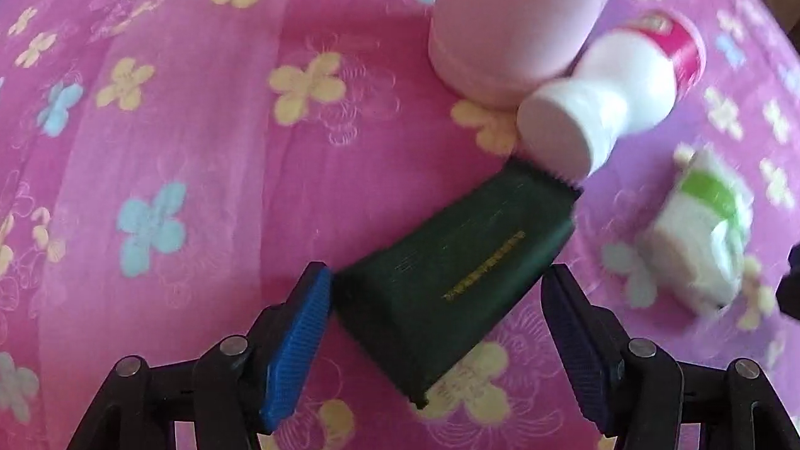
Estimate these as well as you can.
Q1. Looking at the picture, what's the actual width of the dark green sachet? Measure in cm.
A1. 3.8 centimeters

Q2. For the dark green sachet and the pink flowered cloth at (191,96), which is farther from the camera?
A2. the pink flowered cloth

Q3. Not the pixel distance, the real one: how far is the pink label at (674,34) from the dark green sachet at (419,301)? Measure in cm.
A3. 16.2 centimeters

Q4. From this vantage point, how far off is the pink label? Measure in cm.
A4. 15.0 centimeters

